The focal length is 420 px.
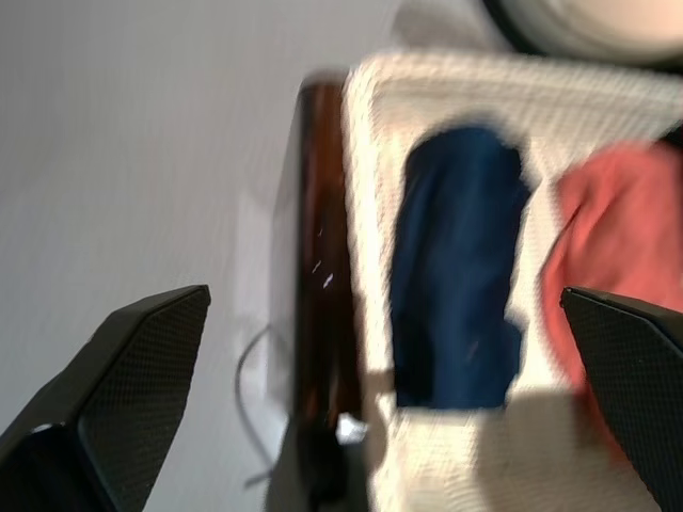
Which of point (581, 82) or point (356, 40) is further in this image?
point (356, 40)

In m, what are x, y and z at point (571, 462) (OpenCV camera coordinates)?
(0.175, 0.151, 0.311)

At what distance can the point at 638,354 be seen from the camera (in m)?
0.079

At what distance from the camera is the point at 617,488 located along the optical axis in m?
0.296

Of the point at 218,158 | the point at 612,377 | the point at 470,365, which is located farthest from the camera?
the point at 218,158

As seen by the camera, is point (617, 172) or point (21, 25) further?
point (21, 25)

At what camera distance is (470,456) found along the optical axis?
0.991ft

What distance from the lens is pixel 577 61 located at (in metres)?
0.412

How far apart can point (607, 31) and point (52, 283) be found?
0.797 m

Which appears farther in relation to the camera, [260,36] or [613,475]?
[260,36]

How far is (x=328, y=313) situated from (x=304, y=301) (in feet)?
0.090

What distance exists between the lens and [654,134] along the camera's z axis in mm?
353

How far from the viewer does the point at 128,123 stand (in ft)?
2.395

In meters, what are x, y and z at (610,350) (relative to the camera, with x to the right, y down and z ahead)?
(0.058, 0.019, 0.088)

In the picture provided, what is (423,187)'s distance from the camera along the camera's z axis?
310mm

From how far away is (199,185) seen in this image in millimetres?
706

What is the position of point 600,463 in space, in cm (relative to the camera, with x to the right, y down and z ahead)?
(19.7, 15.2, 31.2)

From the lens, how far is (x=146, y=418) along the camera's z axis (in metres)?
0.082

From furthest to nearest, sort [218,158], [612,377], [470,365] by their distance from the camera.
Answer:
[218,158] → [470,365] → [612,377]

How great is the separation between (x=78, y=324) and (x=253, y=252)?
29.1cm

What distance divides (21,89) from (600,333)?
951 millimetres

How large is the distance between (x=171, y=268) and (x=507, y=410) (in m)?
0.539

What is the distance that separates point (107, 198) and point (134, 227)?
0.073 metres
